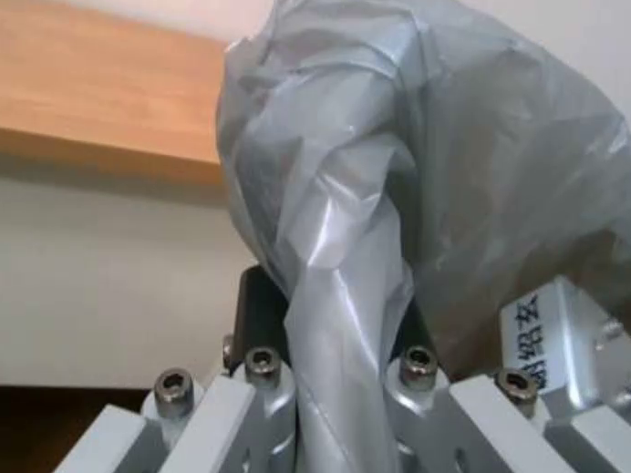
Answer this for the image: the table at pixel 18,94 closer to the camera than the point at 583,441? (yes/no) No
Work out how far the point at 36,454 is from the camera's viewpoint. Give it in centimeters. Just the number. 51.7
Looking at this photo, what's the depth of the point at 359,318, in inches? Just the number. 4.0
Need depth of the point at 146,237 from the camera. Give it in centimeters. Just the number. 27.5
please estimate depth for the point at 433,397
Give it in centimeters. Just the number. 9.1
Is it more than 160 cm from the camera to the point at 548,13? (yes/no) No
